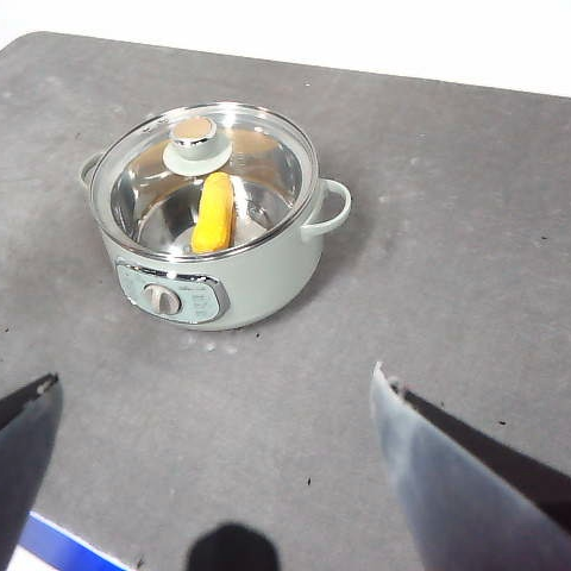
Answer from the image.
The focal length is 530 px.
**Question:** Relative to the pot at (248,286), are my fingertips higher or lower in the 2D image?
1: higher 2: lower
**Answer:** 2

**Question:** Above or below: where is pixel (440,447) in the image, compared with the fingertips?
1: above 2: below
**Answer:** 2

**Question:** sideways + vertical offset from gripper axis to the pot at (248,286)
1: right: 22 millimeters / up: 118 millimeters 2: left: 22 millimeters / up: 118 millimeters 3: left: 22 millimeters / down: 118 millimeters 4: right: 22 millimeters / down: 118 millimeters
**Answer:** 4

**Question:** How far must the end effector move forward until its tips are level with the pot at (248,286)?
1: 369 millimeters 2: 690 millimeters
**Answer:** 1

